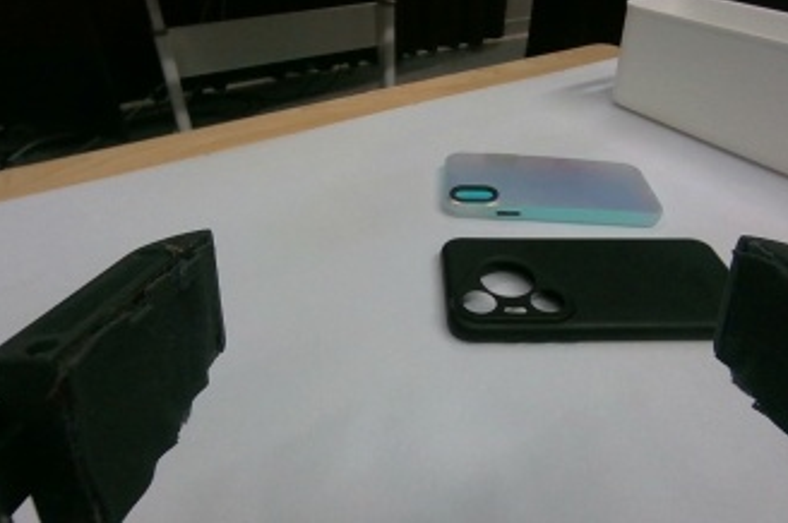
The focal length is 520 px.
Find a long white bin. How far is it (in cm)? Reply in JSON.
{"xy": [777, 97], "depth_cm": 38.7}
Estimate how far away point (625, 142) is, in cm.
45.0
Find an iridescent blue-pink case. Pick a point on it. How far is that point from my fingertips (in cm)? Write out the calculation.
Where the fingertips would meet: pixel (464, 270), depth ≈ 11.4 cm
Iridescent blue-pink case: pixel (553, 190), depth ≈ 36.1 cm
Forward = object depth − fingertip depth = 36.1 − 11.4 = 24.7 cm
Right of the fingertips ≈ 8.3 cm
Down from the fingertips ≈ -3.9 cm
Total distance = √(forward² + right² + down²) = √(24.7² + 8.3² + (-3.9)²) = 26.3 cm
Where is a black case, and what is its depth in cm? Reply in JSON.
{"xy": [582, 291], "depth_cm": 27.7}
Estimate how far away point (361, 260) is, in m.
0.312
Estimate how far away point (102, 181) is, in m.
0.379
